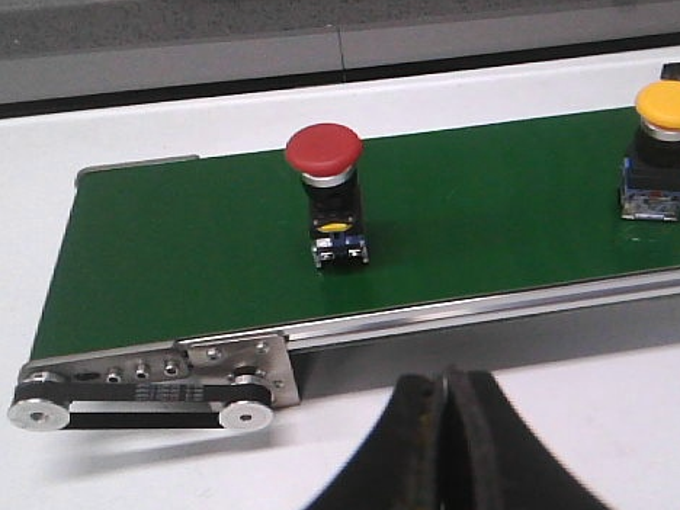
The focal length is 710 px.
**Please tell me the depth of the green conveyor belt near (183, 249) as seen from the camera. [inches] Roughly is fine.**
16 inches

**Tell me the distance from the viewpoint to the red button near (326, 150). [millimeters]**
345 millimeters

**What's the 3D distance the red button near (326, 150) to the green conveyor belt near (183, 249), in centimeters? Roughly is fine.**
12 centimeters

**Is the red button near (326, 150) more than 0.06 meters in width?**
No

